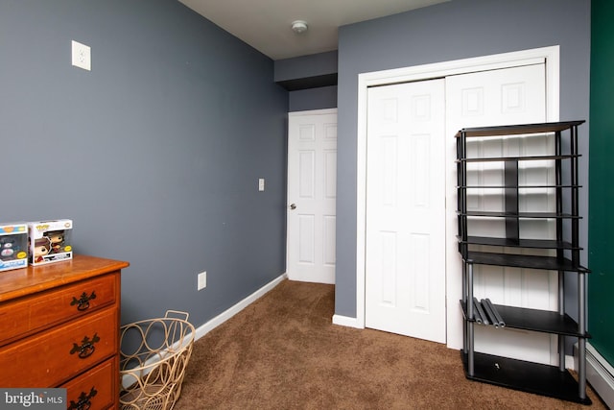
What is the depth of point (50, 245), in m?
1.168
